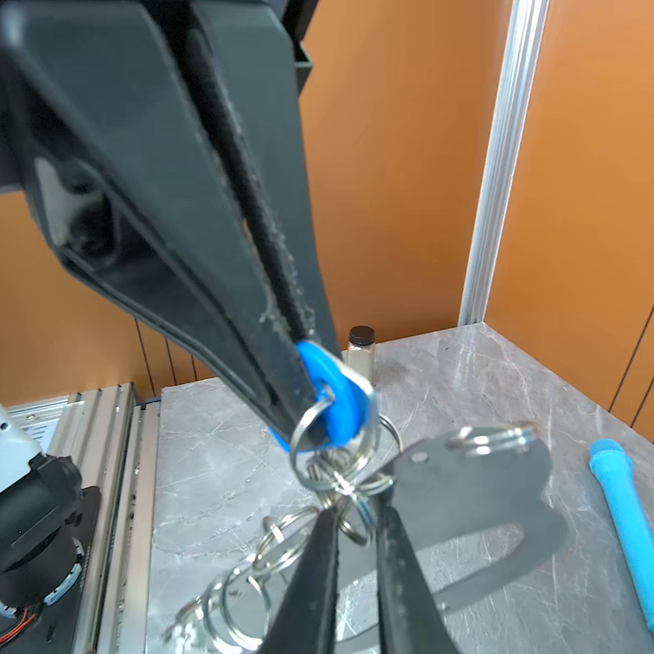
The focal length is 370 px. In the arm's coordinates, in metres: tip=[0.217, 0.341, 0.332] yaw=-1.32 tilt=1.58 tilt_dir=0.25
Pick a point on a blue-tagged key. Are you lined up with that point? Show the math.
Blue-tagged key: at (337, 395)
Going straight down, the gripper lands at: (352, 524)
Gap right in the image ≈ -0.004 m
Gap up in the image ≈ -0.005 m (measured parallel to the ground, though from here the point appears above the landing spot)
Image right, in the arm's axes = (cos(yaw), sin(yaw)) = (cos(-1.32), sin(-1.32)) = (0.248, -0.969)
Image up, in the arm's axes = (-sin(yaw), cos(yaw)) = (0.969, 0.248)
Move = gap right × image right + gap up × image up = -0.004 × (0.248, -0.969) + (-0.005) × (0.969, 0.248) = (-0.006, 0.003) m
Target = tip + move = (0.217, 0.341) + (-0.006, 0.003) = (0.211, 0.344) m
Length of the move = √((-0.006)² + 0.003²) = 0.007 m
Lined up (within 0.02 m)? 0.007 < 0.02, so yes
